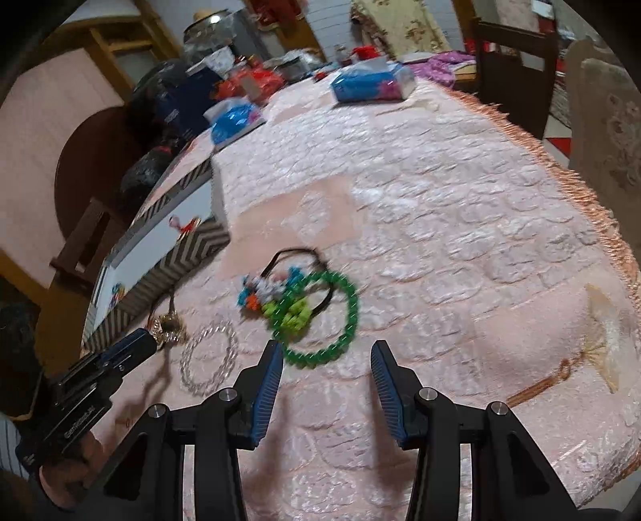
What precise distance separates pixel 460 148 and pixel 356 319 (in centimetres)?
20.9

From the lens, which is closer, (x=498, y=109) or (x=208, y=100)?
(x=498, y=109)

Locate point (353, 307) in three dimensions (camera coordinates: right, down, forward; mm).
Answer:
(20, 14, 156)

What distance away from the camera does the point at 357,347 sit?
0.143m

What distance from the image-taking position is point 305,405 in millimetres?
135

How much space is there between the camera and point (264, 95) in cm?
61.7

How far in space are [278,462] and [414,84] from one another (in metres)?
0.552

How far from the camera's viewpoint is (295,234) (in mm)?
215

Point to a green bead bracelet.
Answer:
(341, 321)

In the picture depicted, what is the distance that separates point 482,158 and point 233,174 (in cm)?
35.2

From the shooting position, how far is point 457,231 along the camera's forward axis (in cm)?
15.6

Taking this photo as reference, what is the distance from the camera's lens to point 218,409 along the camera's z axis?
0.223 ft

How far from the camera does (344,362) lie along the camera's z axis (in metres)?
0.141

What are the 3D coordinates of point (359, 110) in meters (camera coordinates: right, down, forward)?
(0.062, -0.287, 0.329)

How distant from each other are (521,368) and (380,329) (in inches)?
3.51

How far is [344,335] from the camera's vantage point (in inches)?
5.83

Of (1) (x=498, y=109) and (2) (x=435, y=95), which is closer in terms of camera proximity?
(1) (x=498, y=109)

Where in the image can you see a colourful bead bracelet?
(277, 297)

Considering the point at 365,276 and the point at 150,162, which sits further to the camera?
the point at 150,162
